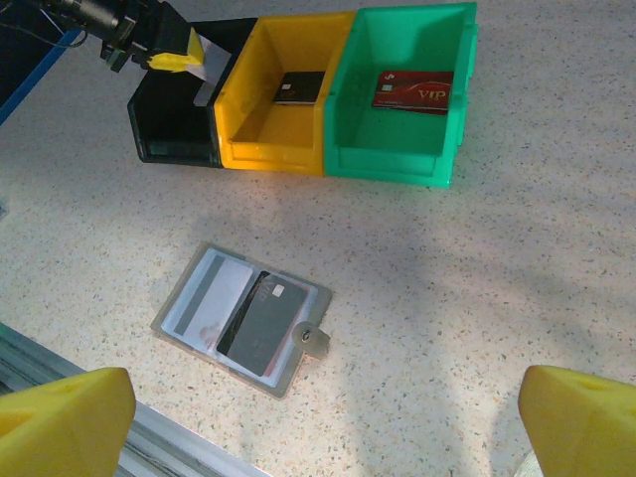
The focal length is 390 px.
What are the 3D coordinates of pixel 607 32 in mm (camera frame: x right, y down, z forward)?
(307, -224, 411)

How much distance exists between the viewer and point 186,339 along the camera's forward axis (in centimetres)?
36.9

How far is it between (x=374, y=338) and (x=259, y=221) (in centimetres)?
17.5

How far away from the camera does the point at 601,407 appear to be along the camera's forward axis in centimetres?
6.8

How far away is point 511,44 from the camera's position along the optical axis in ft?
1.439

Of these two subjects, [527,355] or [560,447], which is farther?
[527,355]

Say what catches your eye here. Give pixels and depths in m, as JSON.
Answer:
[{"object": "black bin", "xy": [169, 129], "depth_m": 0.493}]

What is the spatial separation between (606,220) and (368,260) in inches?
8.04

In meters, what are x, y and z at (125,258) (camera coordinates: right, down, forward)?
(-0.222, 0.019, 0.444)

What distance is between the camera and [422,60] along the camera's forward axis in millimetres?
431

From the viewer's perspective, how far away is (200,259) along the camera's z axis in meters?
0.407

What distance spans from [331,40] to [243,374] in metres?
0.369

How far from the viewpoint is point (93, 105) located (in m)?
0.601

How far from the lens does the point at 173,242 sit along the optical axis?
0.436 m

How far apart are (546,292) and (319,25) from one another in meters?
0.356

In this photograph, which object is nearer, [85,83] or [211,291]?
[211,291]

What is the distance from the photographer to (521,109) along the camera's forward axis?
39.6 cm

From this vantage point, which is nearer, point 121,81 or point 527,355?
point 527,355
